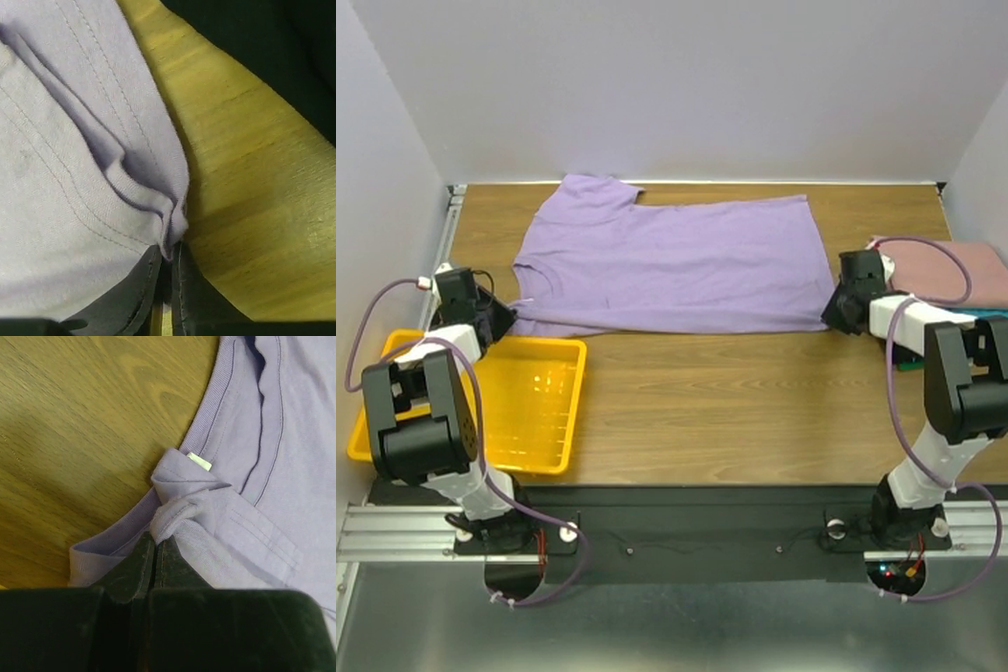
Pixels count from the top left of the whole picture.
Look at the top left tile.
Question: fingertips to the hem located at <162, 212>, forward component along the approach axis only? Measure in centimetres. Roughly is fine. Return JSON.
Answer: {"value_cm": 1}

